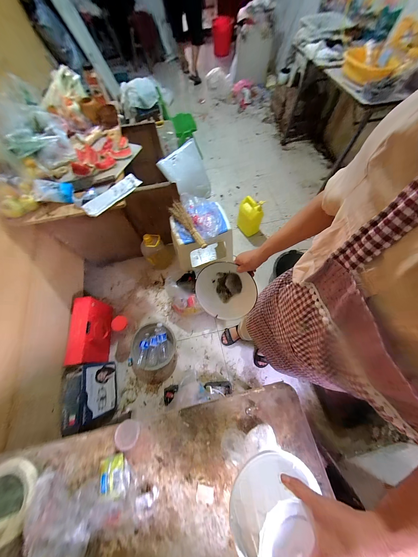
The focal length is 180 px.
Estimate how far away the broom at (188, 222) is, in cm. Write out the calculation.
Edge pixels: (172, 203), (204, 247)
Actual size ~ 31.1 cm
Size in pixels = sqrt((204 - 172)**2 + (247 - 203)**2) = 54 px
Distance from the camera = focal length * actual size / size in pixels = 180 * 31.1 / 54 = 103.7 cm
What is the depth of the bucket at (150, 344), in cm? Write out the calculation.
Edge pixels: (153, 322), (153, 371)
Actual size ~ 31.6 cm
Size in pixels = 371 - 322 = 49 px
Distance from the camera = focal length * actual size / size in pixels = 180 * 31.6 / 49 = 116.1 cm
